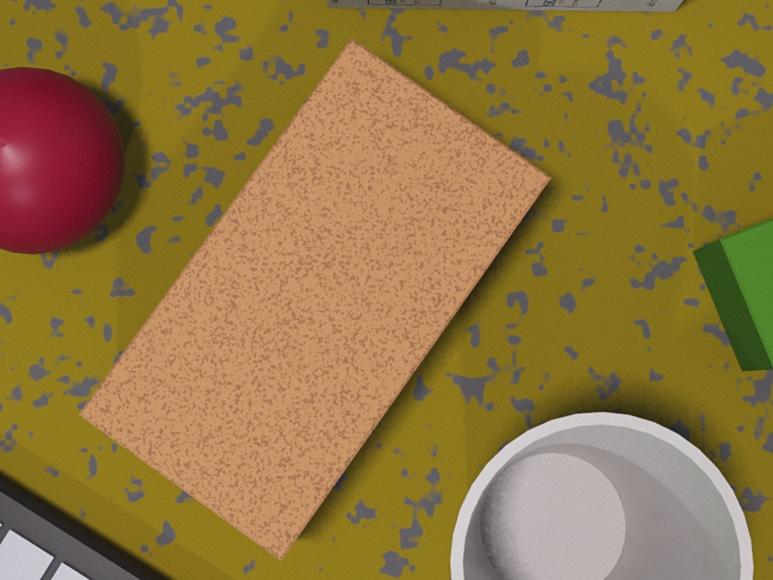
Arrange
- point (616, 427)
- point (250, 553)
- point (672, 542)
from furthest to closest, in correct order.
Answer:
point (250, 553), point (672, 542), point (616, 427)

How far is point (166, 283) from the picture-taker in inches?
16.10

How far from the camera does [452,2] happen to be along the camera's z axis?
409 millimetres

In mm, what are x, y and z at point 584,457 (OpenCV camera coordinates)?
(62, 52, 393)

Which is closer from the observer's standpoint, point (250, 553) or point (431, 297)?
point (431, 297)

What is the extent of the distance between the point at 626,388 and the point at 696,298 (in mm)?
37

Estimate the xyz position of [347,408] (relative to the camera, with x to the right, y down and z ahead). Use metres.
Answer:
(-0.011, 0.033, 0.354)

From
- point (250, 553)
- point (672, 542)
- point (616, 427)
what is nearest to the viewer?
point (616, 427)

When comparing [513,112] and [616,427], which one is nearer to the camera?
[616,427]

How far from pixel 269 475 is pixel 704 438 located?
0.477 ft

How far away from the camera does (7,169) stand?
35.5 centimetres

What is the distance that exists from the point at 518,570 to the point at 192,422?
118 millimetres

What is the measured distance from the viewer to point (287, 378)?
0.35 meters

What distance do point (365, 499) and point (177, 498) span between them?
0.06m

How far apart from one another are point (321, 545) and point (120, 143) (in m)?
0.14

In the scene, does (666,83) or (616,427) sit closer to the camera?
(616,427)

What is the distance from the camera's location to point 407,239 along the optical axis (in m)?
0.36

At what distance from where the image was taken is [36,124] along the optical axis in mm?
358

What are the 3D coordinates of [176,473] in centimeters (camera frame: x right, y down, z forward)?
(-5.9, 5.1, 35.2)

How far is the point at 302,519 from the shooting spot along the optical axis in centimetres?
35.1

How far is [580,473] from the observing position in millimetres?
400

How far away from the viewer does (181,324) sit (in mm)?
356

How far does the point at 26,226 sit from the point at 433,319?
0.397 feet
